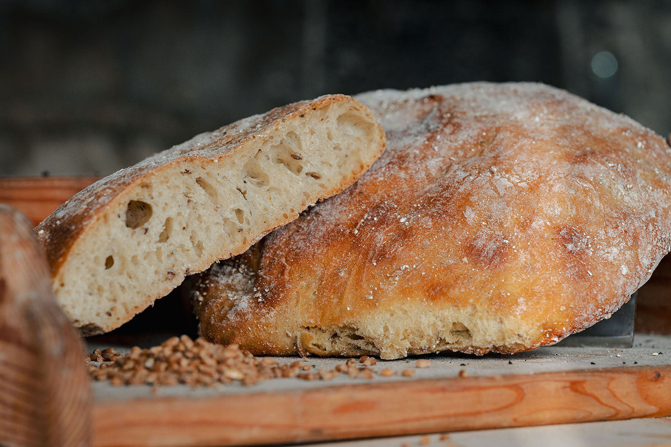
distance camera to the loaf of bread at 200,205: 43 cm
